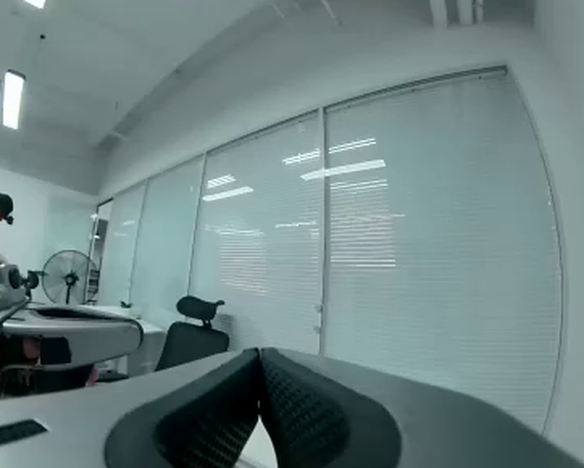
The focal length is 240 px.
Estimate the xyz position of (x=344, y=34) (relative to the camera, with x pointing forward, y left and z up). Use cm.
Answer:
(151.4, -43.2, 146.8)

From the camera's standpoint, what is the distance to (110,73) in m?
2.08

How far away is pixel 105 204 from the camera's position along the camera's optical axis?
3455 mm

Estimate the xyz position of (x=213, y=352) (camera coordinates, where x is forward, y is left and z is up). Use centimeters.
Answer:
(132.4, 45.2, -71.4)

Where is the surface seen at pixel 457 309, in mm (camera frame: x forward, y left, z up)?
(981, -742, -330)

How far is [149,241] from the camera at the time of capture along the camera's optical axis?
2376 mm

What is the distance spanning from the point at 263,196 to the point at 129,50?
7.376ft

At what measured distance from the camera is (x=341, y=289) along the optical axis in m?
1.27

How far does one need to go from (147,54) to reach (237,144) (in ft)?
5.17

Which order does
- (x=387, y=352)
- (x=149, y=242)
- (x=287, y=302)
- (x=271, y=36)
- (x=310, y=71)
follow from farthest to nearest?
(x=149, y=242), (x=271, y=36), (x=310, y=71), (x=287, y=302), (x=387, y=352)

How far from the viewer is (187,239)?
2009 millimetres

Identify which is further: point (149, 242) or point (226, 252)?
point (149, 242)

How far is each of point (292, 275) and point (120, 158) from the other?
147.18 inches

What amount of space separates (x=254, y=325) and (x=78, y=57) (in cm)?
337.4

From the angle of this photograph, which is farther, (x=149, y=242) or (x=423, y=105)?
(x=149, y=242)

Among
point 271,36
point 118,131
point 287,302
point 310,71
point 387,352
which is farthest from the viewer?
point 118,131

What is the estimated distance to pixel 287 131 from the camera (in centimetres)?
164.4

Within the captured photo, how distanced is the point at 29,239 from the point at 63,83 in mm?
2531

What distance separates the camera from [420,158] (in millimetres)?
1181

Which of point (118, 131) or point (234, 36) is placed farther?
point (118, 131)

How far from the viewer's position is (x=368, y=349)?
1135 mm

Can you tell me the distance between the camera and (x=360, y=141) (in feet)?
4.47

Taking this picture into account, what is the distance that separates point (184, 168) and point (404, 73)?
2.03 m
